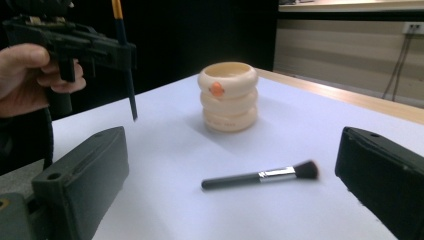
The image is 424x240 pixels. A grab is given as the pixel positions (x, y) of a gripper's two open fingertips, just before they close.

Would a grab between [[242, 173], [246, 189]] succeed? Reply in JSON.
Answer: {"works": true}

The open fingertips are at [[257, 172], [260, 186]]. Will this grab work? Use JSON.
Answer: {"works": true}

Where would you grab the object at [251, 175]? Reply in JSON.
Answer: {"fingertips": [[256, 170], [261, 188]]}

